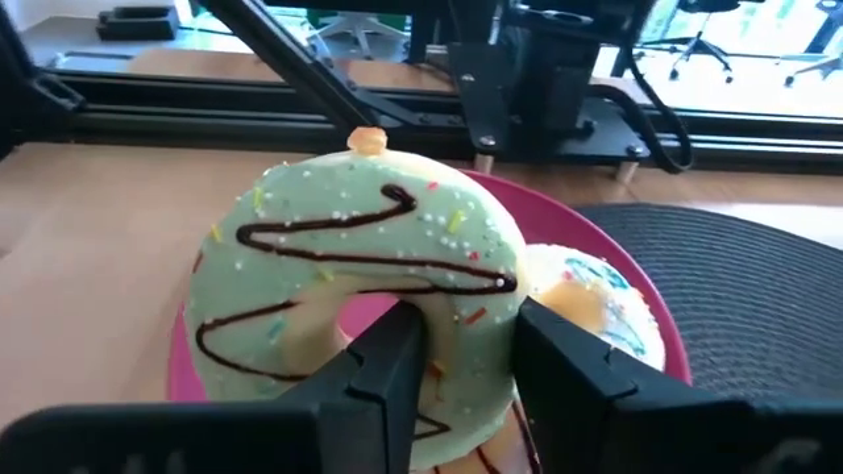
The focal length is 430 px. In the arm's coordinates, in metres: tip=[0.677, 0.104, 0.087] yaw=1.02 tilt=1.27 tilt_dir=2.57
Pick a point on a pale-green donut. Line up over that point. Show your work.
Pale-green donut: pixel (356, 283)
Spot straight below the gripper: (470, 311)
Error right in the image ≈ -0.027 m
Error up in the image ≈ -0.007 m (measured in the arm's xy plane; from this camera angle, the point appears above the landing spot)
Image right, in the arm's axes = (cos(yaw), sin(yaw)) = (cos(1.02), sin(1.02)) = (0.523, 0.852)
Image up, in the arm's axes = (-sin(yaw), cos(yaw)) = (-0.852, 0.523)
Move = error right * image right + error up * image up = -0.027 * (0.523, 0.852) + (-0.007) * (-0.852, 0.523) = (-0.008, -0.027) m
Goal = tip + move = (0.677, 0.104) + (-0.008, -0.027) = (0.669, 0.077) m
Distance to move = sqrt((-0.008)^2 + (-0.027)^2) = 0.028 m
Lined up before the move (within 0.02 m)? 0.028 >= 0.02, so no
